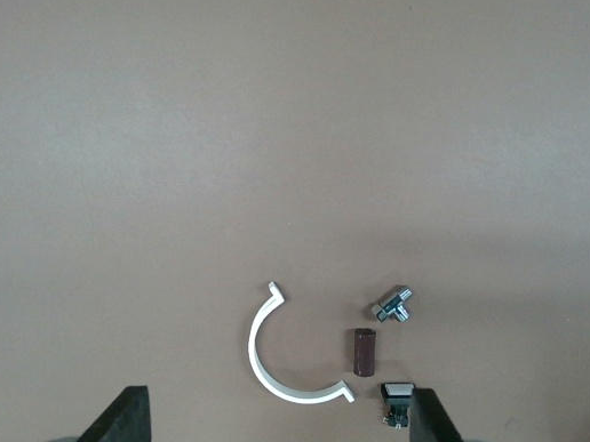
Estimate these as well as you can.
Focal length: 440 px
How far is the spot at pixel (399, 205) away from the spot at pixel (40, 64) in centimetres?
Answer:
49.5
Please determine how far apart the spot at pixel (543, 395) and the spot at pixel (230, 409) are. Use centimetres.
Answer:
46.1
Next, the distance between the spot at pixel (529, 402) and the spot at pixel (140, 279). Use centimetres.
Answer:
59.0
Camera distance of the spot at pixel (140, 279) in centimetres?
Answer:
59.9
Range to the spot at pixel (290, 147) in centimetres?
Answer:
59.1
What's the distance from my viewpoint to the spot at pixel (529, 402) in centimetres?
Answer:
62.9
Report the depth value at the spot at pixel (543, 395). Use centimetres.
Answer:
62.9
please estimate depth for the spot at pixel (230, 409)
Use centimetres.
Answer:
61.7
